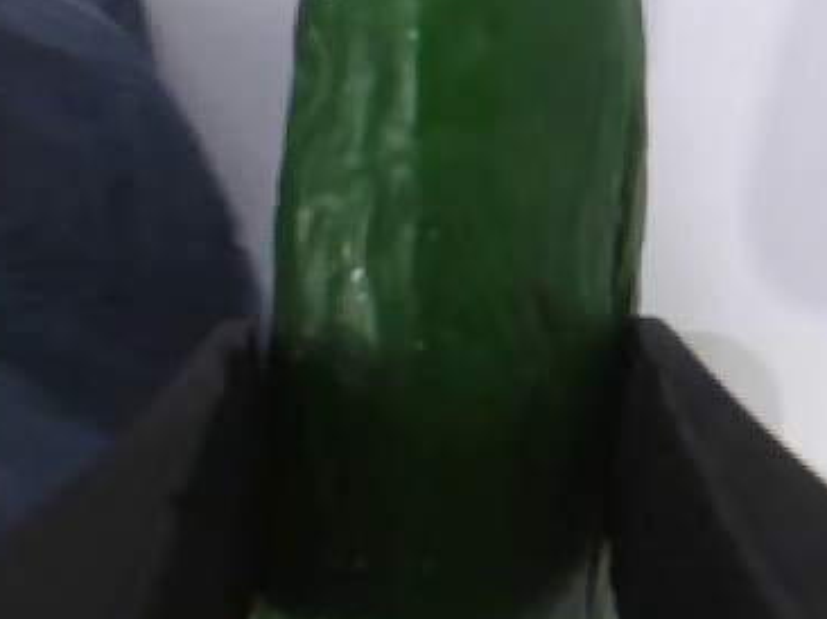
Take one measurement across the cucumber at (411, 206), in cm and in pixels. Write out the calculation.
True size ≈ 3.9 cm
Opposite edges: (281, 195), (639, 226)
Apparent size = √((639 − 281)² + (226 − 195)²) = 359 px
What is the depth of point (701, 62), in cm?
25.3
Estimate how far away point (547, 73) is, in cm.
11.1
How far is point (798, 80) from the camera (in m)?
0.24
